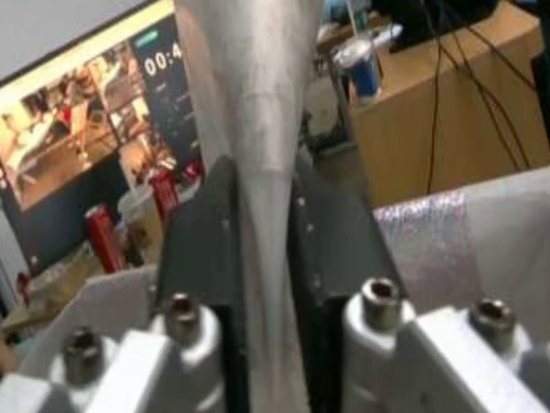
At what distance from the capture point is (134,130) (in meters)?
1.327

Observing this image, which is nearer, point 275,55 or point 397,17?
point 275,55

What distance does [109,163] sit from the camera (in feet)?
4.222

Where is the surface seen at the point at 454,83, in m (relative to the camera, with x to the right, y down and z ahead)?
(0.476, -0.252, 1.428)

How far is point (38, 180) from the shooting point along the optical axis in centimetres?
119.7

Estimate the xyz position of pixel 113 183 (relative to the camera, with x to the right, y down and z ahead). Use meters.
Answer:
(-0.416, -0.044, 1.288)

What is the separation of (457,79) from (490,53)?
92mm

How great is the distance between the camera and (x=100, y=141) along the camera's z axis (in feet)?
4.204

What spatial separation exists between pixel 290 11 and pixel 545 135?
4.840 feet

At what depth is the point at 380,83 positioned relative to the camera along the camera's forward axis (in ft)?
5.184

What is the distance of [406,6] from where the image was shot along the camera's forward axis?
1.681 m

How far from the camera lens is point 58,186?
1.219 meters

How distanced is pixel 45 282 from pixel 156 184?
34.2cm

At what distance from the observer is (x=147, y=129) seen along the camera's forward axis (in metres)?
1.345

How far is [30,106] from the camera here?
3.952ft

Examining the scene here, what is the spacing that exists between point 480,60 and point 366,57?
0.966 ft

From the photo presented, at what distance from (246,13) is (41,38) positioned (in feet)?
12.109

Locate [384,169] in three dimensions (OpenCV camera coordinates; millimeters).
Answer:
(309, -82, 1528)

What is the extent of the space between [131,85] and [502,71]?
38.45 inches
